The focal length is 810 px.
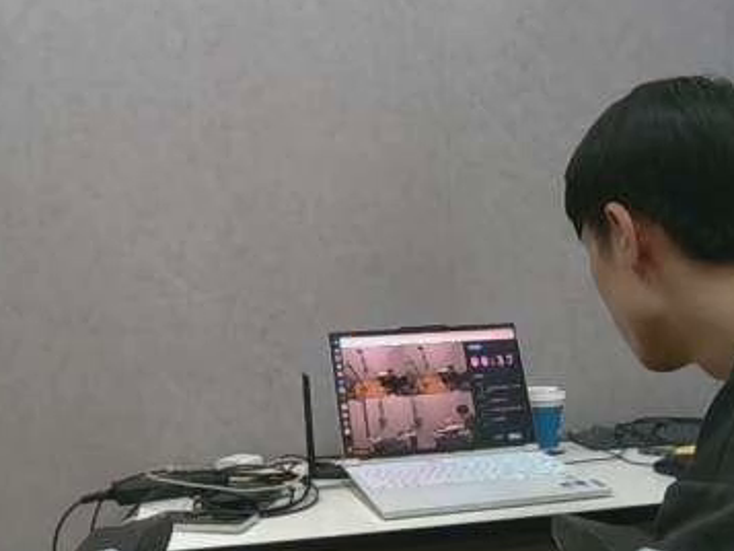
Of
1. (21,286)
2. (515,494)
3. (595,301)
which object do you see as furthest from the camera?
(595,301)

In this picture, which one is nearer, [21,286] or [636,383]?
[21,286]

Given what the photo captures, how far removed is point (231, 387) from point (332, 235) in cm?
34.7

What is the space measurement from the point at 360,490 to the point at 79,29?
3.153 feet

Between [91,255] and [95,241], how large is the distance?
0.090 feet

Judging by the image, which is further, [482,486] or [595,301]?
[595,301]

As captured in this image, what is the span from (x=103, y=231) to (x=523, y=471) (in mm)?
847

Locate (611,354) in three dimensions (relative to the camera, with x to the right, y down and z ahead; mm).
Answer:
(501, 164, 1665)

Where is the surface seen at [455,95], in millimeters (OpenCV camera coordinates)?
(172, -350, 1620)

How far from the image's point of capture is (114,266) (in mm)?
1456

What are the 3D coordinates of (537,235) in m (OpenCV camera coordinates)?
(0.342, -0.078, 1.647)

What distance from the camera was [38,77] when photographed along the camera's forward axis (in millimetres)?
1443

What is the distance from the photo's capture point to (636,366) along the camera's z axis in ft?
5.510

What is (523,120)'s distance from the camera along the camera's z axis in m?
1.650

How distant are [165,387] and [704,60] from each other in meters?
1.280

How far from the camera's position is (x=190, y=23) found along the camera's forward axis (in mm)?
1508

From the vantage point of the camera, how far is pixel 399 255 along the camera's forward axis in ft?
5.185

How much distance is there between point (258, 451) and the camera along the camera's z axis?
4.910ft

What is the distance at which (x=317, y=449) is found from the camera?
1.513 metres

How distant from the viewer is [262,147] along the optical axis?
1.528 meters

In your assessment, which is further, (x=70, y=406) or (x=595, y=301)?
(x=595, y=301)

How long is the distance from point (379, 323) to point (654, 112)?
0.926 m

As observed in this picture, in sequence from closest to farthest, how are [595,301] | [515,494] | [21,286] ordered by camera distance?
[515,494]
[21,286]
[595,301]
